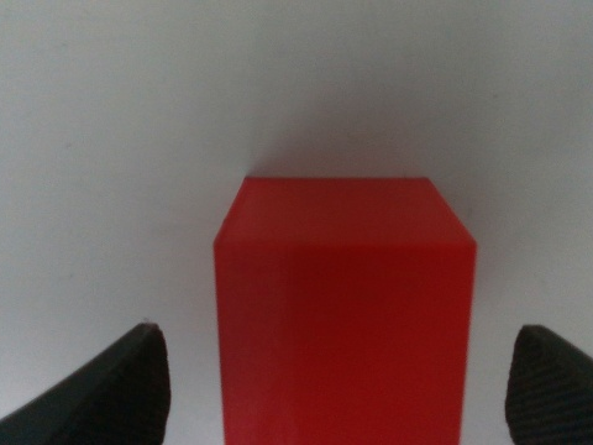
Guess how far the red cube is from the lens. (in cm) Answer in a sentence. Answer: The camera sees the red cube at a depth of 11.1 cm.
